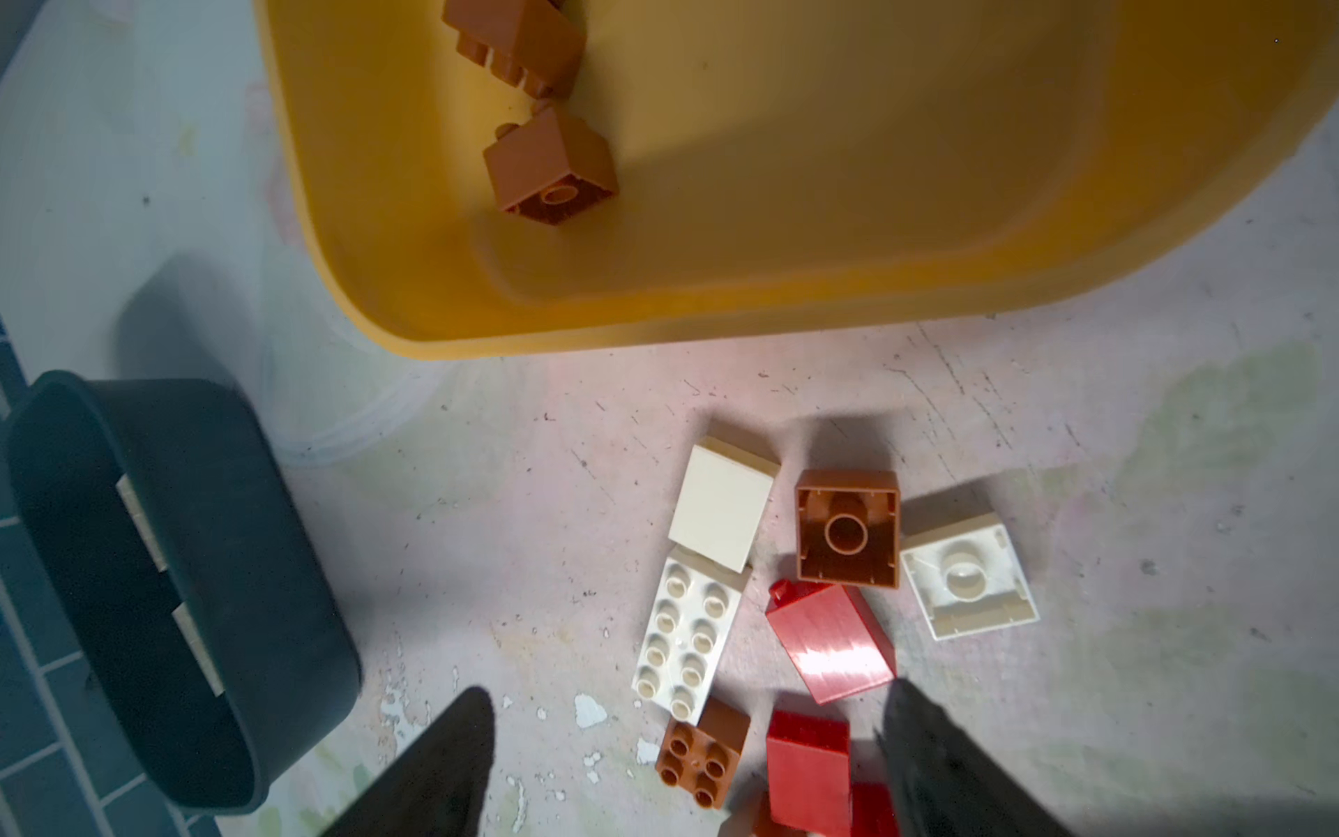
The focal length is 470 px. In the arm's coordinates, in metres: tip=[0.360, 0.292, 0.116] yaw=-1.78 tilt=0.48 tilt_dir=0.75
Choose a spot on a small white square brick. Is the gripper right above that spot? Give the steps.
Small white square brick: pixel (727, 480)
Going straight down, the gripper lands at: (778, 518)
Offset right in the image ~ -0.016 m
Offset up in the image ~ 0.017 m
Image right, in the arm's axes = (cos(yaw), sin(yaw)) = (cos(-1.78), sin(-1.78)) = (-0.208, -0.978)
Image up, in the arm's axes = (-sin(yaw), cos(yaw)) = (0.978, -0.208)
Move = offset right * image right + offset up * image up = -0.016 * (-0.208, -0.978) + 0.017 * (0.978, -0.208) = (0.020, 0.012) m
Target = tip + move = (0.360, 0.292) + (0.020, 0.012) = (0.380, 0.304) m
Length of the move = sqrt(0.020**2 + 0.012**2) = 0.023 m
Lined up (within 0.02 m)? 0.023 >= 0.02, so no
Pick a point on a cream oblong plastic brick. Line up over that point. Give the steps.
Cream oblong plastic brick: pixel (959, 562)
Going straight down, the gripper lands at: (778, 518)
Offset right in the image ~ 0.062 m
Offset up in the image ~ -0.001 m
Image right, in the arm's axes = (cos(yaw), sin(yaw)) = (cos(-1.78), sin(-1.78)) = (-0.208, -0.978)
Image up, in the arm's axes = (-sin(yaw), cos(yaw)) = (0.978, -0.208)
Move = offset right * image right + offset up * image up = 0.062 * (-0.208, -0.978) + (-0.001) * (0.978, -0.208) = (-0.014, -0.060) m
Target = tip + move = (0.360, 0.292) + (-0.014, -0.060) = (0.346, 0.232) m
Length of the move = sqrt((-0.014)**2 + (-0.060)**2) = 0.062 m
Lined up before the move (within 0.02 m)? 0.062 >= 0.02, so no
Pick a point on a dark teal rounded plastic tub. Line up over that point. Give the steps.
Dark teal rounded plastic tub: pixel (174, 434)
Going straight down, the gripper lands at: (778, 518)
Offset right in the image ~ -0.299 m
Offset up in the image ~ 0.019 m
Image right, in the arm's axes = (cos(yaw), sin(yaw)) = (cos(-1.78), sin(-1.78)) = (-0.208, -0.978)
Image up, in the arm's axes = (-sin(yaw), cos(yaw)) = (0.978, -0.208)
Move = offset right * image right + offset up * image up = -0.299 * (-0.208, -0.978) + 0.019 * (0.978, -0.208) = (0.081, 0.288) m
Target = tip + move = (0.360, 0.292) + (0.081, 0.288) = (0.441, 0.580) m
Length of the move = sqrt(0.081**2 + 0.288**2) = 0.299 m
Lined up before the move (within 0.02 m)? 0.299 >= 0.02, so no
